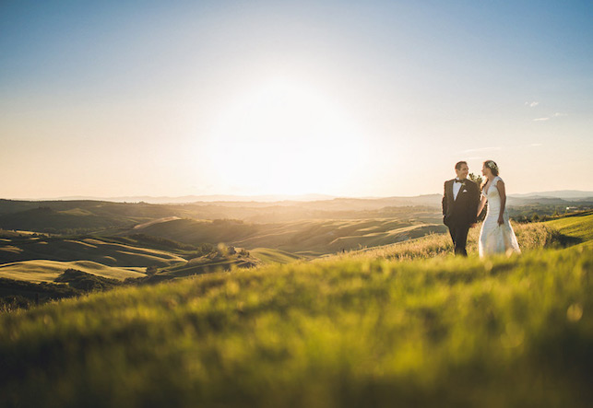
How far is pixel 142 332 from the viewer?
8.51 ft

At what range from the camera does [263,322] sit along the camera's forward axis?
2.20 m

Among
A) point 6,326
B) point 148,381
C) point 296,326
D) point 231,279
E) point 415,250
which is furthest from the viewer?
point 415,250

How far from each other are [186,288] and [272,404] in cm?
326

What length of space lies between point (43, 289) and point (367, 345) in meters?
56.1

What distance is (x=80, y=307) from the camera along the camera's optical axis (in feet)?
13.3

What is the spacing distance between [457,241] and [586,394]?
33.5 ft

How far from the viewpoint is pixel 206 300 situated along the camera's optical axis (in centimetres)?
319

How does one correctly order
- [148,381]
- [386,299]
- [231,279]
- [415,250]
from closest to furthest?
[148,381]
[386,299]
[231,279]
[415,250]

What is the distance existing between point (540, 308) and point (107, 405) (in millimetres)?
2430

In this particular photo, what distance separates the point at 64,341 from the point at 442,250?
15.5 metres

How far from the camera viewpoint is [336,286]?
10.7 feet

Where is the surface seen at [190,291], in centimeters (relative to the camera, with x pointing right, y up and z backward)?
(-129, -107, -409)

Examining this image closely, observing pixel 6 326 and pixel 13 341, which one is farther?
pixel 6 326

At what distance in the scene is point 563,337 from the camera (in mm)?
1702

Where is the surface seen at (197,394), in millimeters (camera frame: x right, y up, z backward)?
(-443, -857, -1507)

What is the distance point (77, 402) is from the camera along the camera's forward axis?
166 centimetres

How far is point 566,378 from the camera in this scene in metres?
1.38

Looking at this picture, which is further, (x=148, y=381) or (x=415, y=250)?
(x=415, y=250)

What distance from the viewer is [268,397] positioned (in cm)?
136

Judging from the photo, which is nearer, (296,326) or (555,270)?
(296,326)

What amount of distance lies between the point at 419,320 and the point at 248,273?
3.35 m

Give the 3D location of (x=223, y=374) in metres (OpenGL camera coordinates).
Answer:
(-0.34, -0.81, -1.58)
